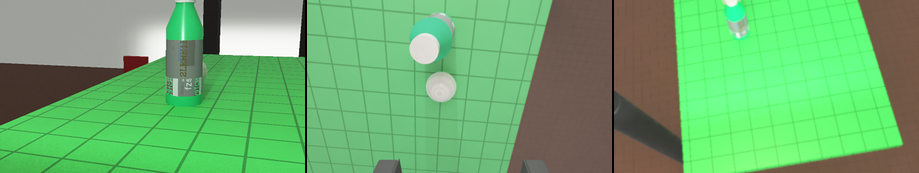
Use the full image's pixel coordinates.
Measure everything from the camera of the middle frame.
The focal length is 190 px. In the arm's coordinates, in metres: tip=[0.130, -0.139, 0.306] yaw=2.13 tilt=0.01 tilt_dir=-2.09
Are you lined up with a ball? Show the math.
Ball: at (440, 86)
Spot straight below the gripper: (461, 58)
Error right in the image ≈ -0.036 m
Error up in the image ≈ -0.034 m
Image right, in the arm's axes = (cos(yaw), sin(yaw)) = (cos(2.13), sin(2.13)) = (-0.531, 0.848)
Image up, in the arm's axes = (-sin(yaw), cos(yaw)) = (-0.848, -0.531)
Move = error right * image right + error up * image up = -0.036 * (-0.531, 0.848) + (-0.034) * (-0.848, -0.531) = (0.048, -0.012) m
New position = tip + move = (0.130, -0.139) + (0.048, -0.012) = (0.178, -0.151) m
Length of the move = sqrt(0.048^2 + (-0.012)^2) = 0.049 m
Lined up (within 0.02 m)? 0.049 >= 0.02, so no
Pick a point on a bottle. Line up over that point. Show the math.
Bottle: at (428, 40)
Spot straight below the gripper: (461, 58)
Error right in the image ≈ -0.034 m
Error up in the image ≈ 0.065 m
Image right, in the arm's axes = (cos(yaw), sin(yaw)) = (cos(2.13), sin(2.13)) = (-0.531, 0.848)
Image up, in the arm's axes = (-sin(yaw), cos(yaw)) = (-0.848, -0.531)
Move = error right * image right + error up * image up = -0.034 * (-0.531, 0.848) + 0.065 * (-0.848, -0.531) = (-0.037, -0.063) m
New position = tip + move = (0.130, -0.139) + (-0.037, -0.063) = (0.093, -0.202) m
Length of the move = sqrt((-0.037)^2 + (-0.063)^2) = 0.073 m
Lined up already (within 0.02 m)? 0.073 >= 0.02, so no
